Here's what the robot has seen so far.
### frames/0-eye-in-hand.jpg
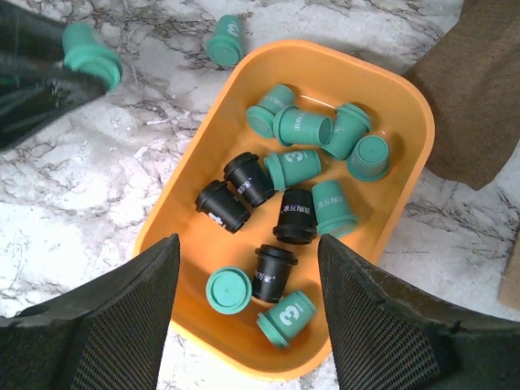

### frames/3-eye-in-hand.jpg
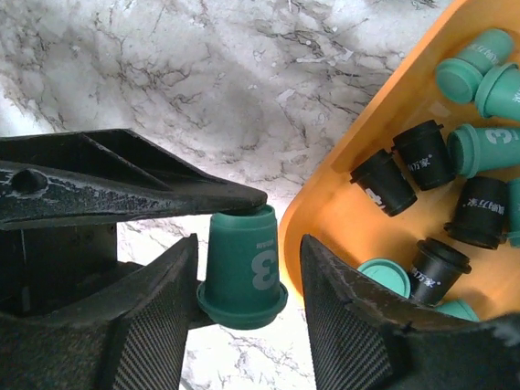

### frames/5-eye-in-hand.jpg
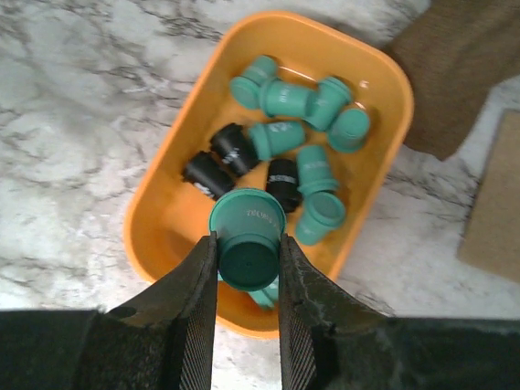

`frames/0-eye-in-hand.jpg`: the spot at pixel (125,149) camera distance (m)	0.369
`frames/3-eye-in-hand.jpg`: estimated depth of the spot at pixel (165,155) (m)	0.156
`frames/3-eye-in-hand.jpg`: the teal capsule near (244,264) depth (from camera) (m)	0.129
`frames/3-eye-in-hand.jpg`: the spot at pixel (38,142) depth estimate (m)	0.130
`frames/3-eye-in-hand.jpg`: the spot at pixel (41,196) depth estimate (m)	0.109
